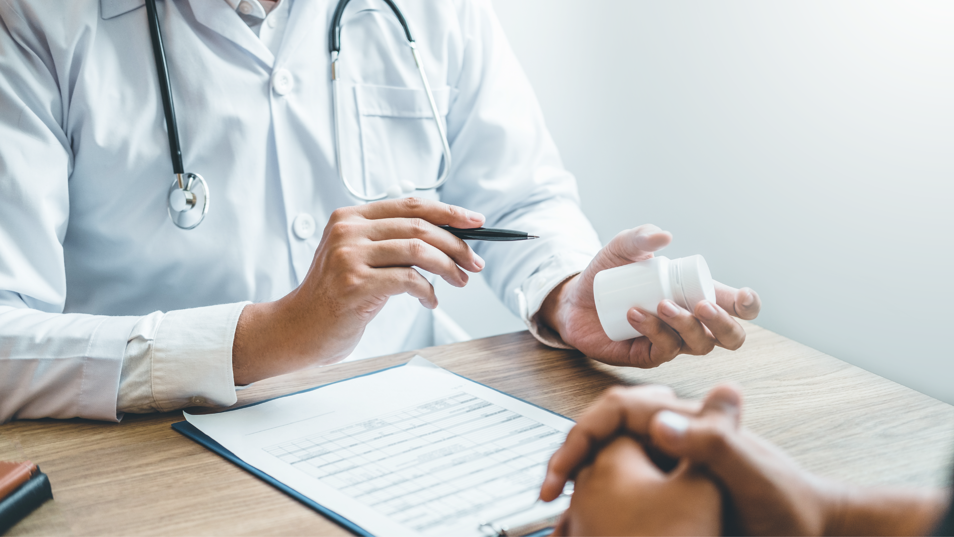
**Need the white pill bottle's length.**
3.5 inches

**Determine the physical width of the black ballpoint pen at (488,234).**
0.4 inches

